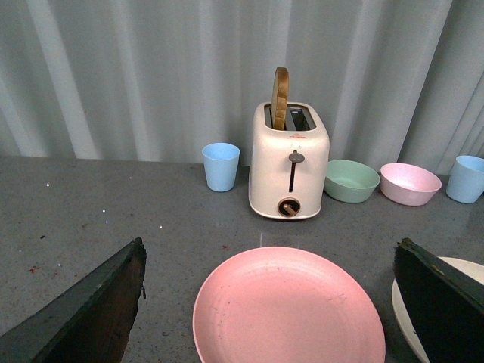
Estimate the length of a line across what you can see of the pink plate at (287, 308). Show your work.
Physical size ≈ 23.0 cm
Opposite edges: (194, 304), (373, 304)
Apparent size = 373 - 194 = 179 px
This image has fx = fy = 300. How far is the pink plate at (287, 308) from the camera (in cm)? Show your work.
Depth = focal length · physical size / apparent size = 300 · 23.0 / 179 = 38.5 cm
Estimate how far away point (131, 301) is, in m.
0.088
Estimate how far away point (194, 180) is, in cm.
69.3
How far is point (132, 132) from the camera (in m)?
0.735
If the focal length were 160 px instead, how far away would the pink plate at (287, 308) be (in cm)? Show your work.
Depth = focal length · physical size / apparent size = 160 · 23.0 / 179 = 20.6 cm
